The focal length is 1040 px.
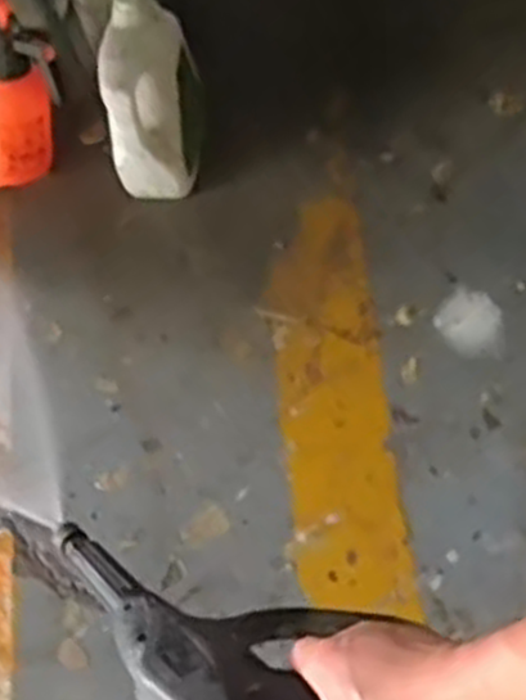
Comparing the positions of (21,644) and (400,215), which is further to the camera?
(400,215)

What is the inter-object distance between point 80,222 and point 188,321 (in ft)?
0.793

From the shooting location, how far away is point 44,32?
1.426 m

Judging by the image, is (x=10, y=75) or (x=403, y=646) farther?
(x=10, y=75)

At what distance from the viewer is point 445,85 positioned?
161.2 cm

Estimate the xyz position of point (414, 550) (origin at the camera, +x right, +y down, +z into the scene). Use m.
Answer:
(0.203, 0.269, 1.394)

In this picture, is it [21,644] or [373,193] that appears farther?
[373,193]

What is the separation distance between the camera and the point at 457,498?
4.622ft

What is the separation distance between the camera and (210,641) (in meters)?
0.636

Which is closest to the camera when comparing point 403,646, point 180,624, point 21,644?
point 403,646

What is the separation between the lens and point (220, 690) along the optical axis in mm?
593

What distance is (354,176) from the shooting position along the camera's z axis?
154.8cm

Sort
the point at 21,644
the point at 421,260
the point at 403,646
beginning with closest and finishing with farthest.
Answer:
the point at 403,646 < the point at 21,644 < the point at 421,260

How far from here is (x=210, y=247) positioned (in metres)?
1.563

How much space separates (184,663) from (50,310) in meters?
0.991

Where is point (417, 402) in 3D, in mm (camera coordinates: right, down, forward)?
(215, 74, 1453)

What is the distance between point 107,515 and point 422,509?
0.438 metres

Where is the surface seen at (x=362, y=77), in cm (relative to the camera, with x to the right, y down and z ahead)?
(15.2, -42.1, 161.7)

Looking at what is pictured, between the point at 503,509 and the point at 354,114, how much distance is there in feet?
2.110

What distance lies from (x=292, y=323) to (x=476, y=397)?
10.99 inches

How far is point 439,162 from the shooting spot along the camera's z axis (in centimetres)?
158.3

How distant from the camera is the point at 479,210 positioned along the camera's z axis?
155.0cm

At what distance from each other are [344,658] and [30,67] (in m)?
1.135
